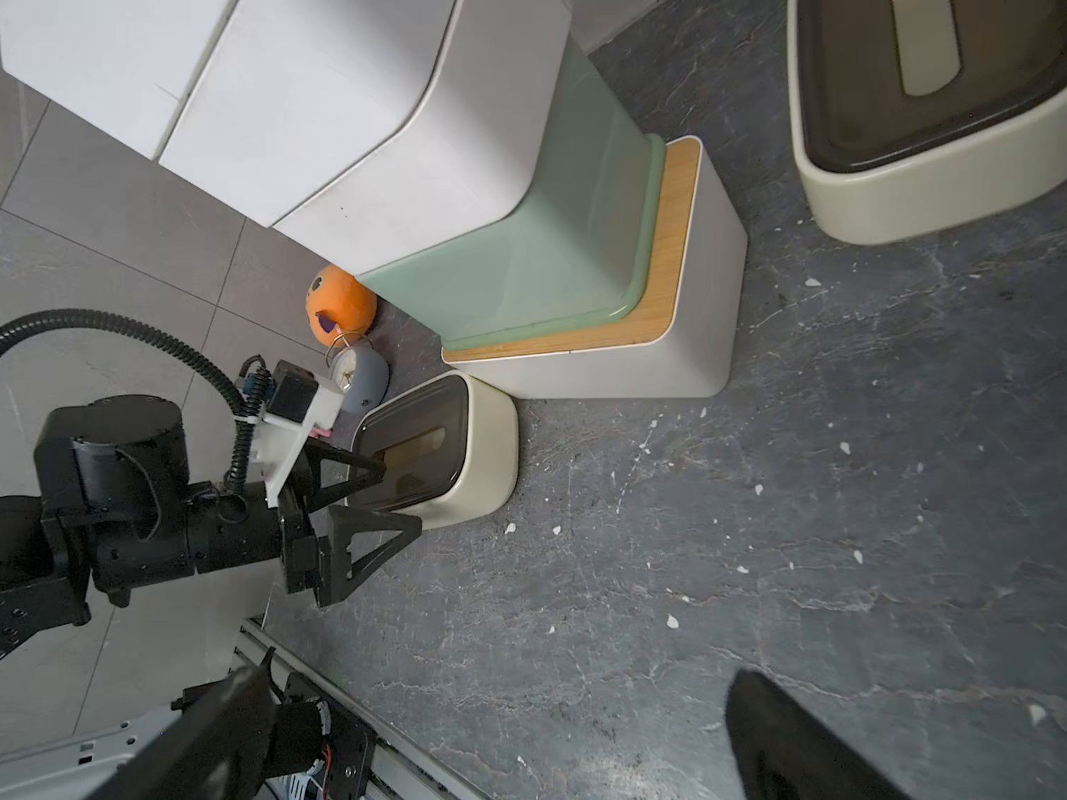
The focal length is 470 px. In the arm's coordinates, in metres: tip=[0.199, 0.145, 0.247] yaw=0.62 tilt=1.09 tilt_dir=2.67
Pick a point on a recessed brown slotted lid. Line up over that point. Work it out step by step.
Recessed brown slotted lid: at (1028, 45)
Going straight down, the gripper lands at: (803, 675)
Error right in the picture ≈ 0.161 m
Error up in the picture ≈ 0.235 m
Picture right, in the arm's axes = (cos(yaw), sin(yaw)) = (cos(0.62), sin(0.62)) = (0.814, 0.581)
Picture up, in the arm's axes = (-sin(yaw), cos(yaw)) = (-0.581, 0.814)
Move = error right × picture right + error up × picture up = 0.161 × (0.814, 0.581) + 0.235 × (-0.581, 0.814) = (-0.005, 0.285) m
Target = tip + move = (0.199, 0.145) + (-0.005, 0.285) = (0.194, 0.430) m
Distance to move = √((-0.005)² + 0.285²) = 0.285 m
Lined up already (within 0.02 m)? 0.285 ≥ 0.02, so no
